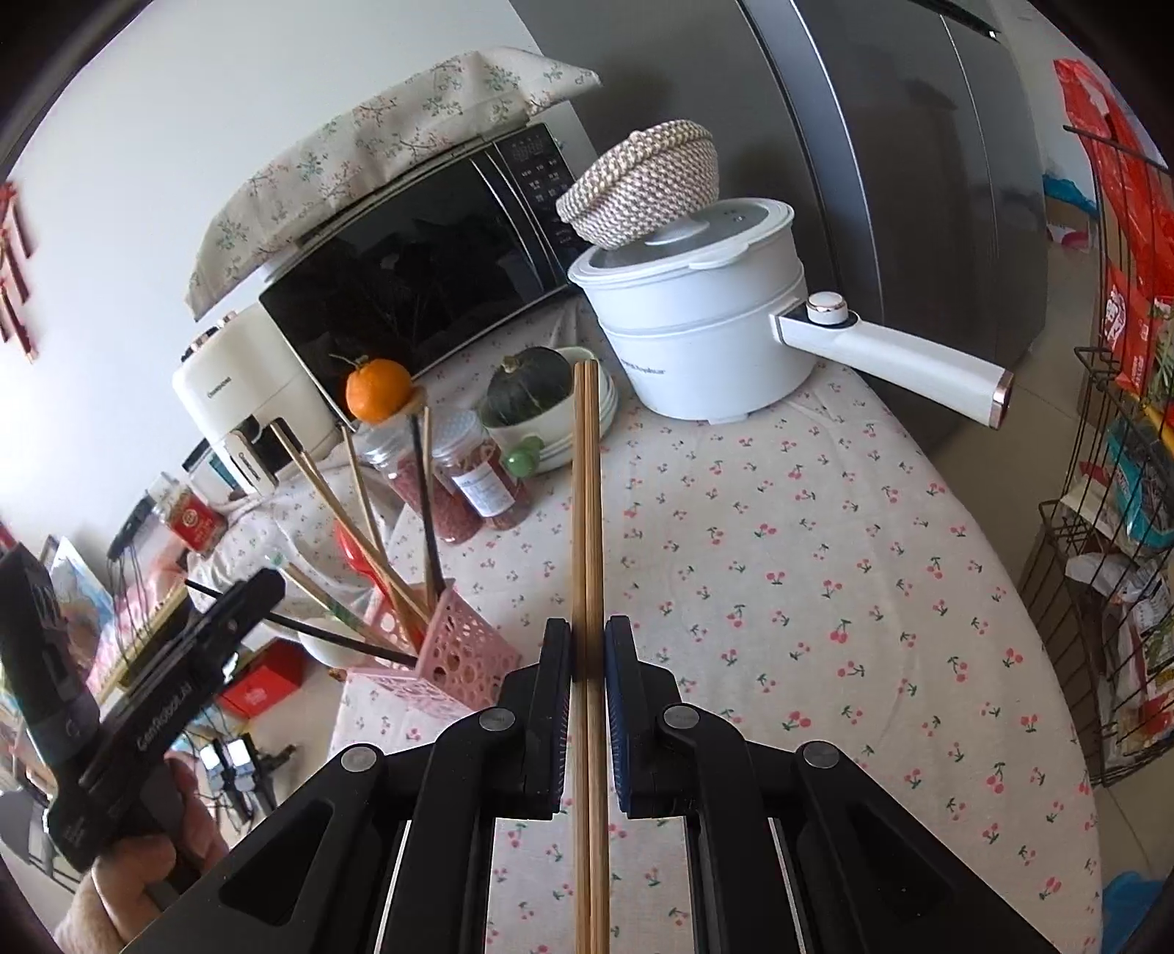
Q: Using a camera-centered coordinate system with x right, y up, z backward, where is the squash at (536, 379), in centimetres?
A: (-5.7, 14.5, -46.1)
